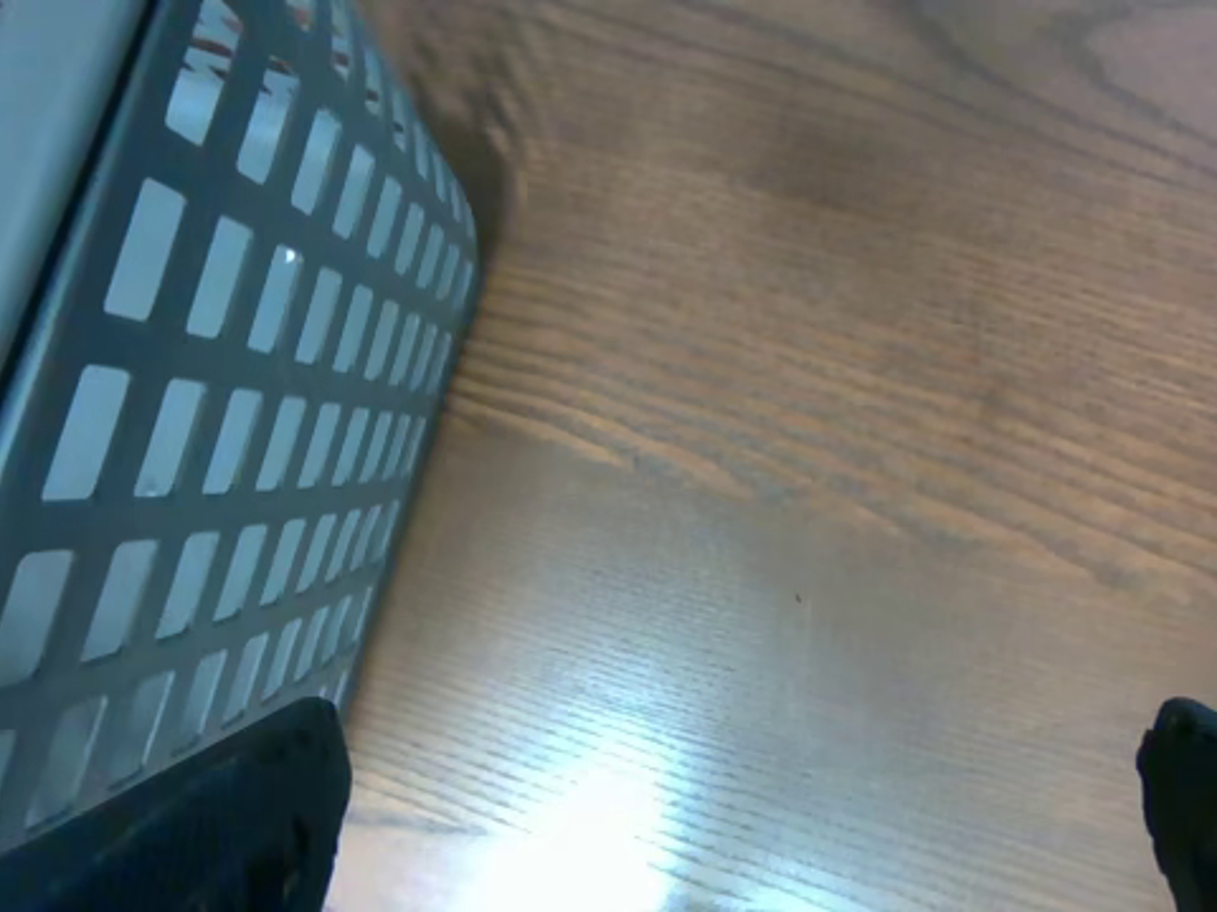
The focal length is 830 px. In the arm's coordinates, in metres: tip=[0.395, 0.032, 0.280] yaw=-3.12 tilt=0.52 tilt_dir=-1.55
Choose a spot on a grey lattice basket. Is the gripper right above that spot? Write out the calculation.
Grey lattice basket: pixel (186, 376)
Going straight down, the gripper lands at: (731, 570)
Gap right in the picture ≈ -0.120 m
Gap up in the picture ≈ 0.057 m
Picture right, in the arm's axes = (cos(yaw), sin(yaw)) = (cos(-3.12), sin(-3.12)) = (-1.000, -0.022)
Picture up, in the arm's axes = (-sin(yaw), cos(yaw)) = (0.022, -1.000)
Move = gap right * picture right + gap up * picture up = -0.120 * (-1.000, -0.022) + 0.057 * (0.022, -1.000) = (0.121, -0.054) m
Goal = tip + move = (0.395, 0.032) + (0.121, -0.054) = (0.516, -0.022) m
Length of the move = sqrt(0.121^2 + (-0.054)^2) = 0.133 m
Lined up (within 0.02 m)? 0.133 >= 0.02, so no
